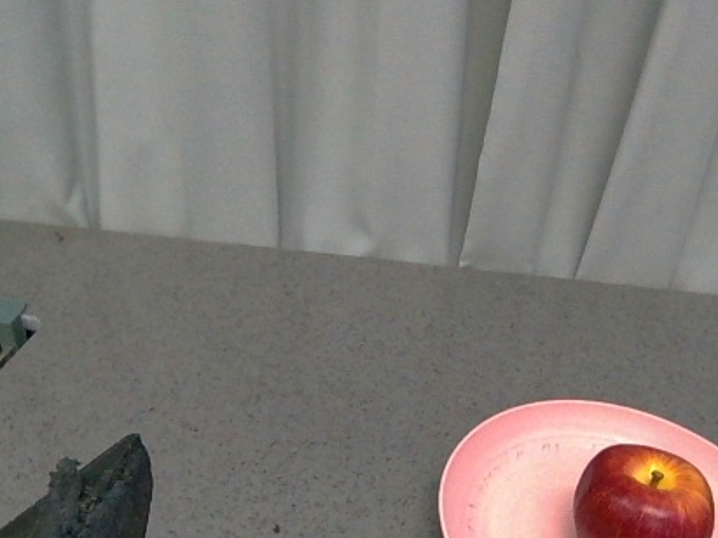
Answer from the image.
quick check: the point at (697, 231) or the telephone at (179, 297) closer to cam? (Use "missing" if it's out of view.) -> missing
How far back from the lens is the grey speckled countertop at (252, 427)? Report lengths in inches. (Use "missing" if it's out of view.) -> 20.3
